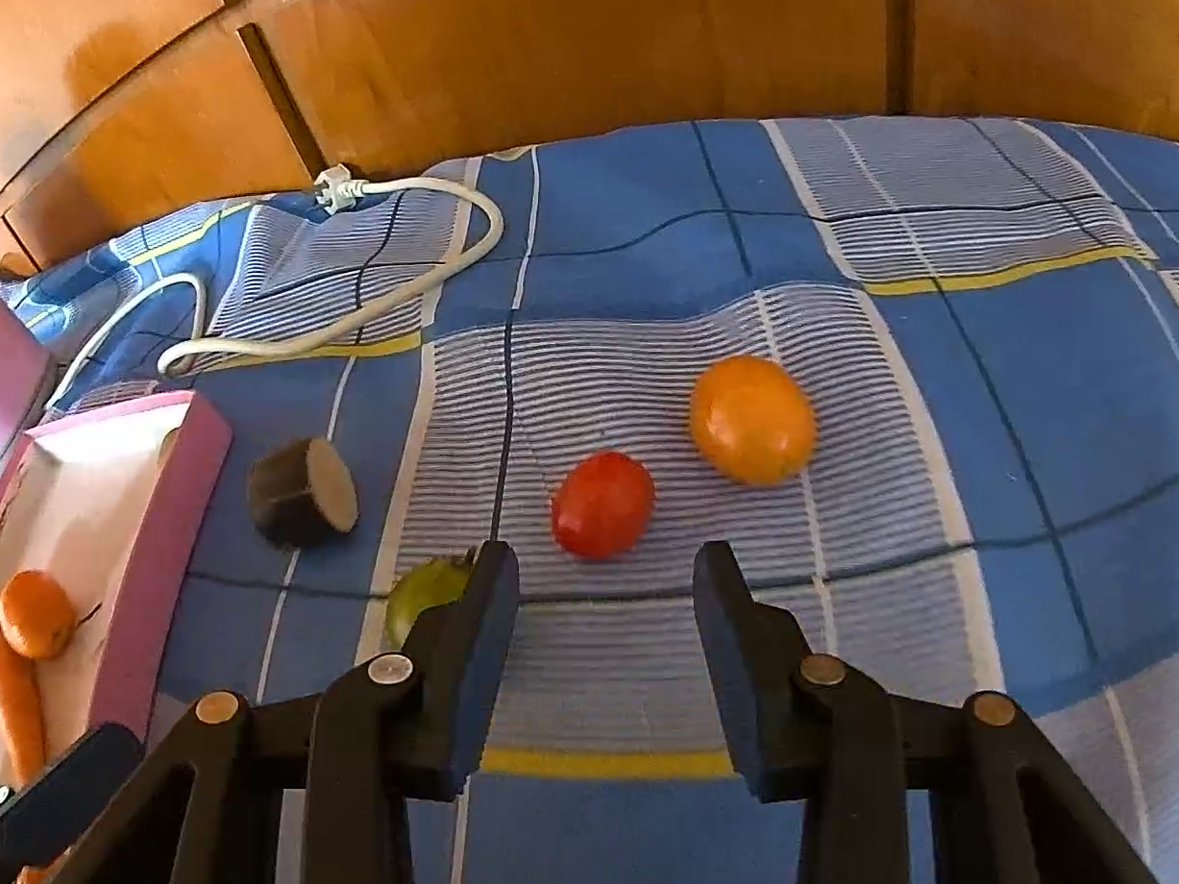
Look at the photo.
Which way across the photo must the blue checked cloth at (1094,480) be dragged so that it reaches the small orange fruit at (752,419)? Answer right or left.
Left
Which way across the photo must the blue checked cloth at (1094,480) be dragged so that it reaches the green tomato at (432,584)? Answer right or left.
Left
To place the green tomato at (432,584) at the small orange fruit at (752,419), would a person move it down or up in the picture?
Up
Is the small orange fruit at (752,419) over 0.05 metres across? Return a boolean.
False
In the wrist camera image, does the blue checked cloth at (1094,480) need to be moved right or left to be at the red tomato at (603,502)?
Left
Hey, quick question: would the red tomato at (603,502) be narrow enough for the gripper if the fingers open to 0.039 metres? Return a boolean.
True
